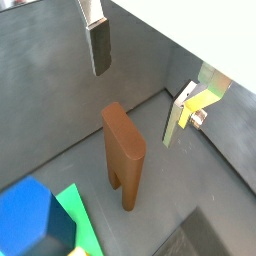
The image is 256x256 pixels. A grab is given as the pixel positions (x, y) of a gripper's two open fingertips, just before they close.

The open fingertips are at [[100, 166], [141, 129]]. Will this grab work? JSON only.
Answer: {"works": true}

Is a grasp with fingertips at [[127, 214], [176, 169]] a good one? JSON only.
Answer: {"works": false, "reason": "misses"}

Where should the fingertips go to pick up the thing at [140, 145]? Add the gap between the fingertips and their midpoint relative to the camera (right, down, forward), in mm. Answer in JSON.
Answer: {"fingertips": [[92, 132], [155, 162]], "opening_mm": 86, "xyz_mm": [-3, 17, 197]}

